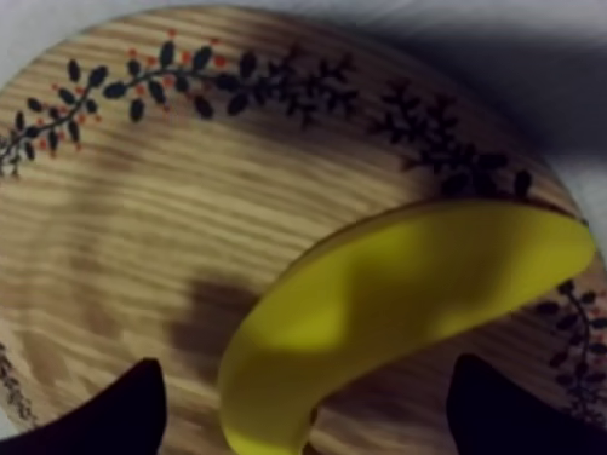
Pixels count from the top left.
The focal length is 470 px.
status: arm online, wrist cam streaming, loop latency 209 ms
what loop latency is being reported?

The reported loop latency is 209 ms.

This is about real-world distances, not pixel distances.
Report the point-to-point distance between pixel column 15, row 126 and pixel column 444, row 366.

19.3 centimetres.

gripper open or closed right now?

Open

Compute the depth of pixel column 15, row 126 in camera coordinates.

16.1 centimetres.

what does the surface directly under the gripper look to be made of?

It looks like wood, or something with a wood-grain finish.

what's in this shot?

A yellow banana, probably a toy, lying on a round plate or board with a leafy vine border, with two dark gripper fingertips at the bottom edge.

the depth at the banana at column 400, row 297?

14.2 centimetres.

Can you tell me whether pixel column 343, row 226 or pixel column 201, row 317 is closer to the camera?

Pixel column 343, row 226.

